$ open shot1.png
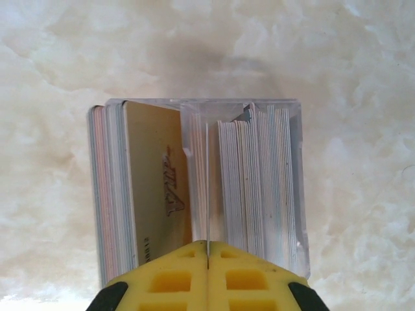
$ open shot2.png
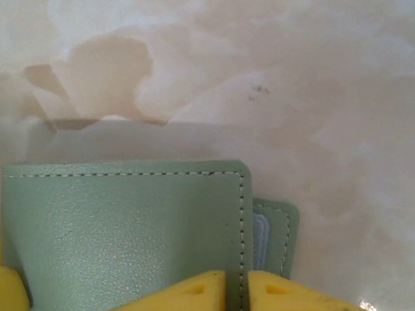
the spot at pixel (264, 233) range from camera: 10.2 cm.
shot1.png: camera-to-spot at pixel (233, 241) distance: 12.0 cm.
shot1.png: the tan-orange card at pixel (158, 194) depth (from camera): 11.1 cm.
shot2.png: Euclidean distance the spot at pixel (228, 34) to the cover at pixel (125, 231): 6.1 cm.
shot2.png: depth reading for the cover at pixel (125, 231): 9.6 cm.
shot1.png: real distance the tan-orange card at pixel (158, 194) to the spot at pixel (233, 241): 4.2 cm.
